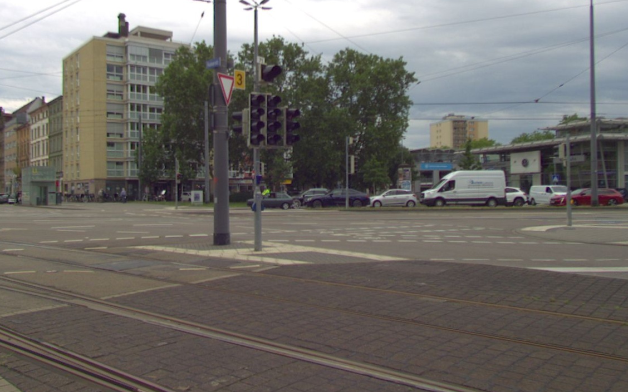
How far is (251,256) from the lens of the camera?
36.7 ft

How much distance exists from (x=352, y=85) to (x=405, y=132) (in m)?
8.55

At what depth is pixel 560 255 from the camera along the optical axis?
12.2 meters

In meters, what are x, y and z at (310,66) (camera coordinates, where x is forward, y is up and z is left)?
(67.33, 15.29, 0.50)

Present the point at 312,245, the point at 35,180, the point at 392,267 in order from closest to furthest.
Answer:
the point at 392,267
the point at 312,245
the point at 35,180

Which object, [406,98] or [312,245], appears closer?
[312,245]

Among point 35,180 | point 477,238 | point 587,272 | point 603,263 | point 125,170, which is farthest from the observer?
point 125,170

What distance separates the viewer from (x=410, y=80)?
69.3 meters

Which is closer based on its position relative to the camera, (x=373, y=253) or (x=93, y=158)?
(x=373, y=253)

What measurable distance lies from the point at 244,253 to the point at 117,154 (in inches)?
2788

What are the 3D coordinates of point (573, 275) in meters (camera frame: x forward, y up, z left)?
(8.59, -1.12, -3.75)

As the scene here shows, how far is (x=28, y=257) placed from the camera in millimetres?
11355

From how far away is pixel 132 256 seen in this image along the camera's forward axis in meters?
11.8

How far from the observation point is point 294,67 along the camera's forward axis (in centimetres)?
7058

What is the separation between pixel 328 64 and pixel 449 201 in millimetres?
36456

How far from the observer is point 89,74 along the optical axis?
248 ft

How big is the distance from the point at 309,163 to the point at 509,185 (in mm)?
38647

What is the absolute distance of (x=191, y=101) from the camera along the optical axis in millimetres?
62151

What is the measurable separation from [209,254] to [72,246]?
4606mm

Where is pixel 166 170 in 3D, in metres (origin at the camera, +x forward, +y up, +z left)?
(70.26, 3.23, 19.18)

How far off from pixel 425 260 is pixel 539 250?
4.16m

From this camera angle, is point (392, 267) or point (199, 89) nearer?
point (392, 267)

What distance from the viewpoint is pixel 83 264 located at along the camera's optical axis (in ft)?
34.3
